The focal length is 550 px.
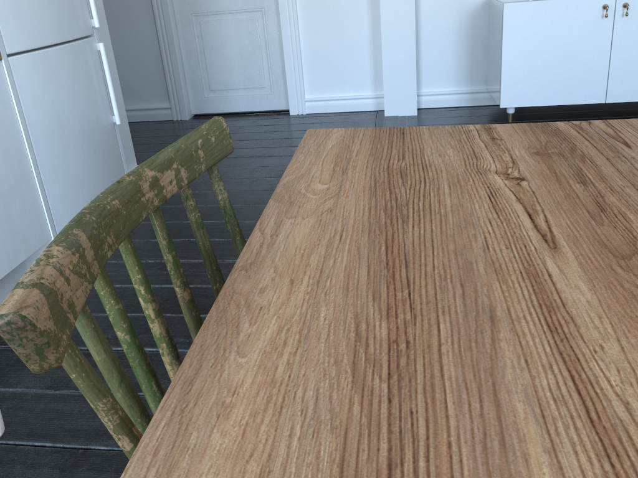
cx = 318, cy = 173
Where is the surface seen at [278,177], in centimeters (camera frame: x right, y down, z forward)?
(-21, 2, 287)

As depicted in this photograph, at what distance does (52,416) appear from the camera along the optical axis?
1.39m

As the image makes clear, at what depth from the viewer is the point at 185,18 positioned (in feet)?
13.2

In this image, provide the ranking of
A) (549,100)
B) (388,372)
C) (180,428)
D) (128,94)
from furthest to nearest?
(128,94)
(549,100)
(388,372)
(180,428)

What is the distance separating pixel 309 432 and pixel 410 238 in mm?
287

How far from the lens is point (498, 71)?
11.0 feet

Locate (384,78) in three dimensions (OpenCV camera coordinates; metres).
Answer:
(0.44, -0.65, 3.73)

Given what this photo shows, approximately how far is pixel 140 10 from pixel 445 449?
4.12 metres

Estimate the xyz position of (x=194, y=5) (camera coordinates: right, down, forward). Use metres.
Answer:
(-0.90, -1.22, 3.98)

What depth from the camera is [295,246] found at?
0.61m

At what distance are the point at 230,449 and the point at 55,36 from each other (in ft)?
6.79

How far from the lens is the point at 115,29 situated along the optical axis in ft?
13.3

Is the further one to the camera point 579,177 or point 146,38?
point 146,38

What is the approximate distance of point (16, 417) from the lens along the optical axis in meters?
1.39

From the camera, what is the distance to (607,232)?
23.3 inches

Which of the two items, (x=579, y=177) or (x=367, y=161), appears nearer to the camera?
(x=579, y=177)

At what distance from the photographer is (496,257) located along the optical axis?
22.1 inches

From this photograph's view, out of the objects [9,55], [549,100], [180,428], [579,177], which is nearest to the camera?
[180,428]

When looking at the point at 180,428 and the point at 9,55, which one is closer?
the point at 180,428

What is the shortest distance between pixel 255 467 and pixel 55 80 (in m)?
2.04

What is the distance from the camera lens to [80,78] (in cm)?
222

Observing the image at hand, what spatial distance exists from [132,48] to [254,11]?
972 millimetres

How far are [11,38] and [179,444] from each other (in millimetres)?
1883
